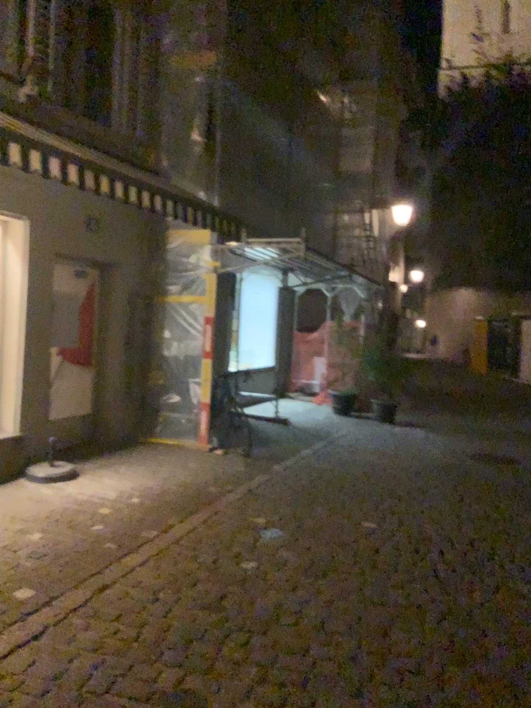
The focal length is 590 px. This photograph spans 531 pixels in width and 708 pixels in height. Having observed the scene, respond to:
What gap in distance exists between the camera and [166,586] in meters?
3.55

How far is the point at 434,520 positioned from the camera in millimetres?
4820

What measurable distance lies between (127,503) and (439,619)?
2723 mm

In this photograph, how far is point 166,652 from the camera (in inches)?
113

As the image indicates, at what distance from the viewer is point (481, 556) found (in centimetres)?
414

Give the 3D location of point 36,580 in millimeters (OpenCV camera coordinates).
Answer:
(-1345, 1381, 3502)

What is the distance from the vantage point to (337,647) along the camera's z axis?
293cm

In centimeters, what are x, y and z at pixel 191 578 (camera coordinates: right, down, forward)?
(-45, 143, 366)

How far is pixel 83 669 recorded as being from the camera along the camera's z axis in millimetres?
2723

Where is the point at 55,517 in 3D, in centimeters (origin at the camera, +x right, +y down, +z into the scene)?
(-159, 130, 453)

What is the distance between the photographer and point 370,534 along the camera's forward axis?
4.55 metres

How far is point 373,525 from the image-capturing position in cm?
472

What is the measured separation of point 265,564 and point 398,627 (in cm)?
104

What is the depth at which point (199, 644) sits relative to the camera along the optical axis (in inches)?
116
